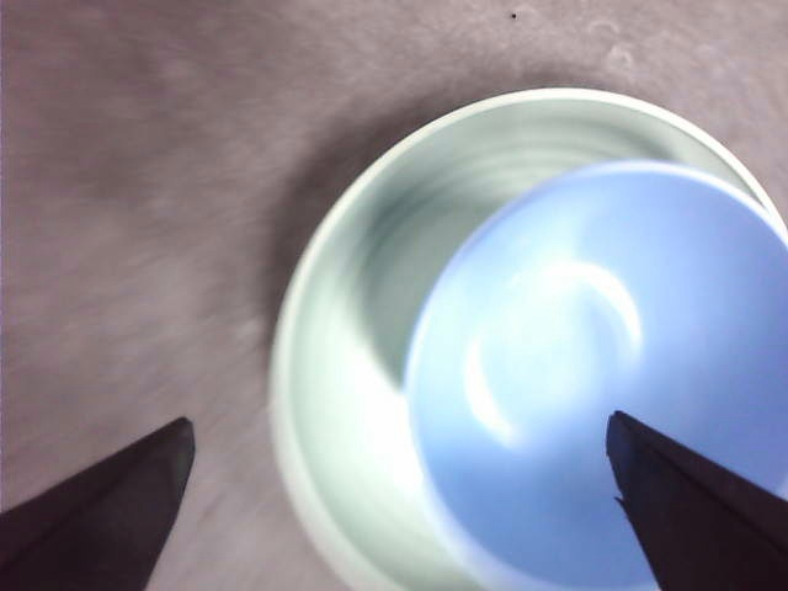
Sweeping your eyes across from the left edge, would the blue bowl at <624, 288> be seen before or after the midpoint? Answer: after
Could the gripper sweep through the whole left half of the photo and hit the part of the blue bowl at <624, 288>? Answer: no
